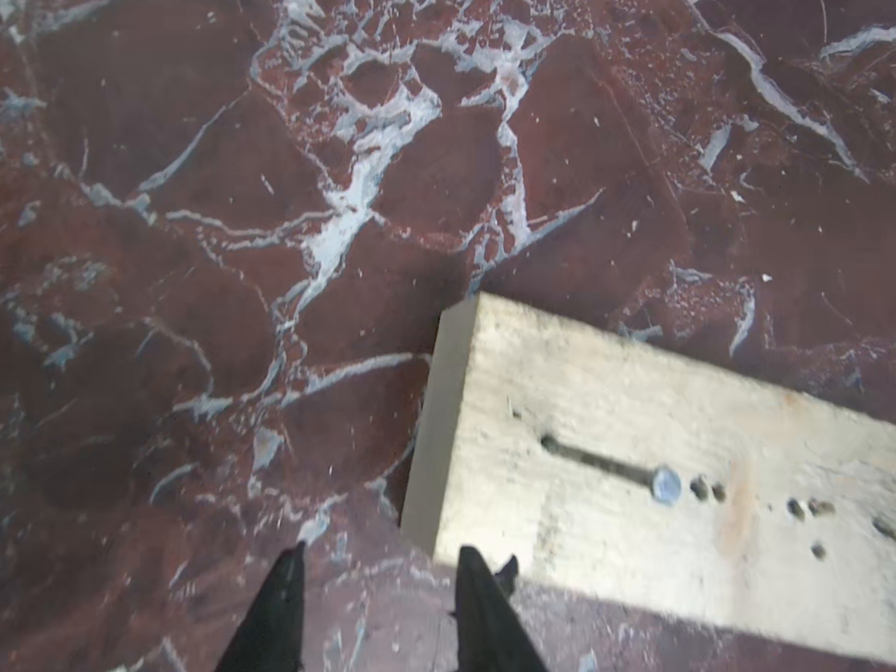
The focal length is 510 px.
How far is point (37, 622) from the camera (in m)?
0.155
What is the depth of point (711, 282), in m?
0.241
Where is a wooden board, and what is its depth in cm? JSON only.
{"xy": [530, 374], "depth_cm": 16.7}
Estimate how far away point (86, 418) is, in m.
0.170
